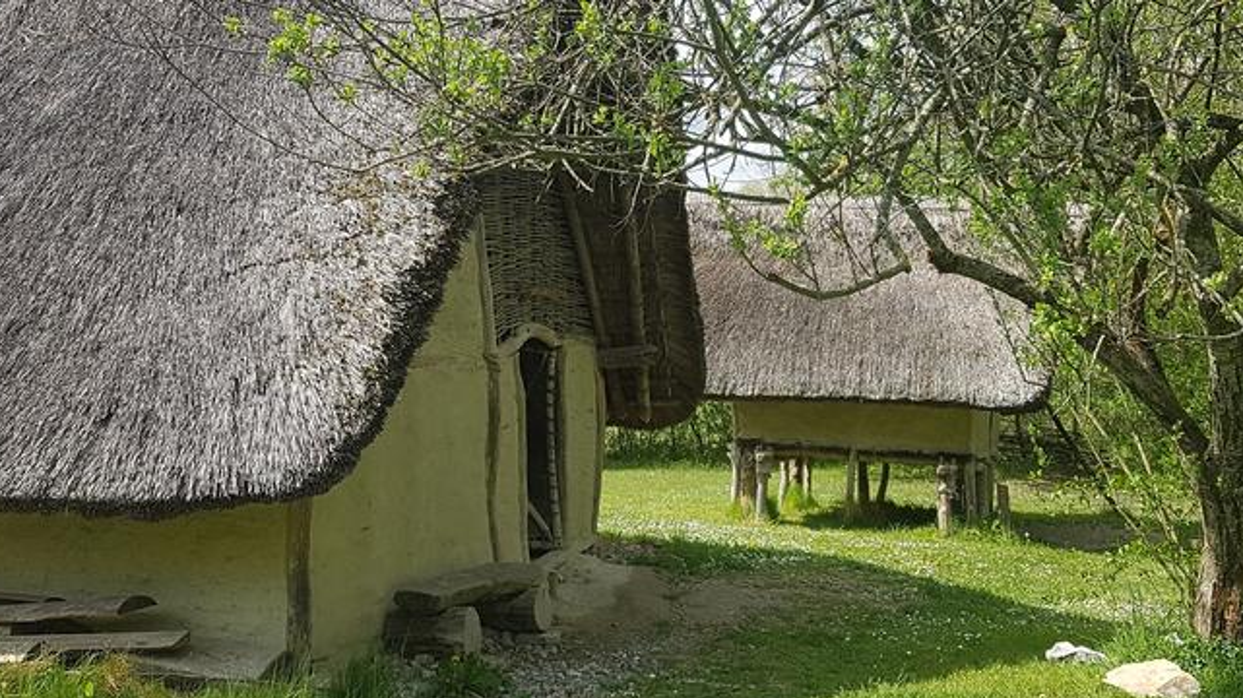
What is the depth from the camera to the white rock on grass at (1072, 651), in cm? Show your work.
Edge pixels: (1043, 653), (1107, 657)
Actual span across the line of sight: about 38.1 cm
Apparent span = sqrt((1107 - 1043)^2 + (657 - 653)^2) = 64 px
Focal length: about 1480 px
Distance from the camera = focal length * actual span / apparent span = 1480 * 38.1 / 64 = 881.1 cm
